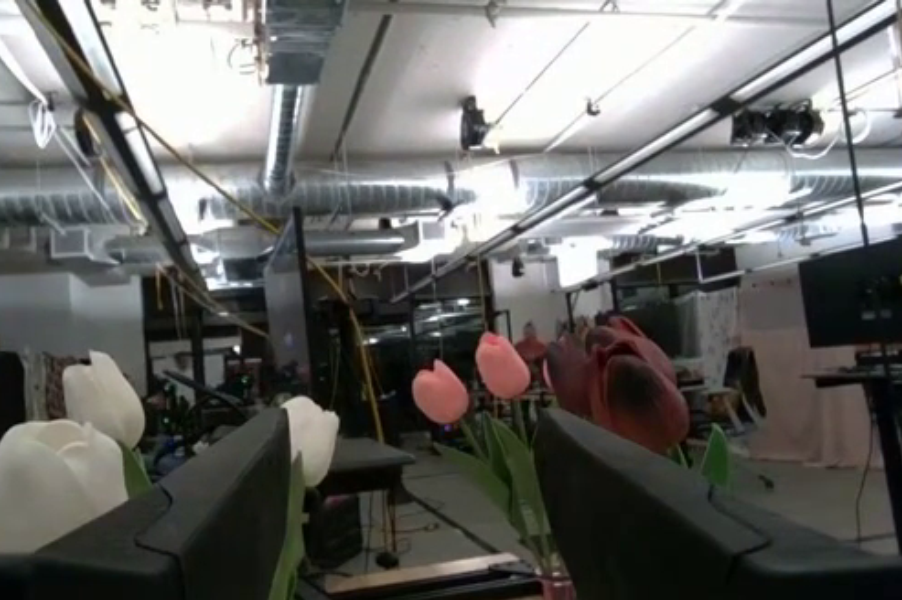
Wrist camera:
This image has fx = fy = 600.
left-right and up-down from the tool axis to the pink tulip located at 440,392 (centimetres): 4.7 to the right, then 14.4 down
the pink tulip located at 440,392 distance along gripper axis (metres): 0.307
